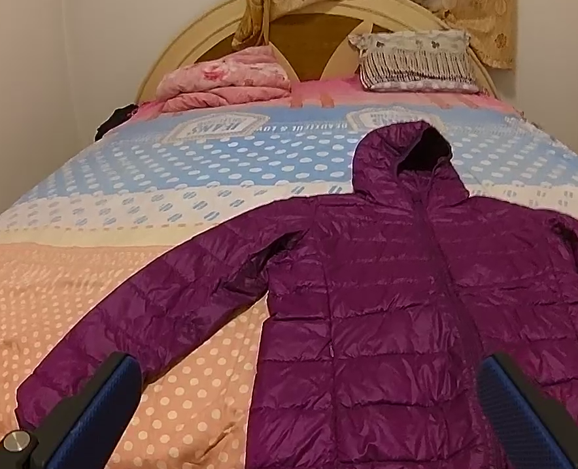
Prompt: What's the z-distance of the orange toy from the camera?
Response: I can't see the orange toy here.

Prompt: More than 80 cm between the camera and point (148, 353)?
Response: No.

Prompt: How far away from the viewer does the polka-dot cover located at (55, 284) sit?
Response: About 57.4 cm from the camera.

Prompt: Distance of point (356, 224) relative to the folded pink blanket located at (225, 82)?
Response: Roughly 121.8 cm in a straight line.

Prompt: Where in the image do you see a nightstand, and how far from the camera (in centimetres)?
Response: I can't see the nightstand here.

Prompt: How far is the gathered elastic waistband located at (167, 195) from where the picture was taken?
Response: This image doesn't seem to have a gathered elastic waistband in it.

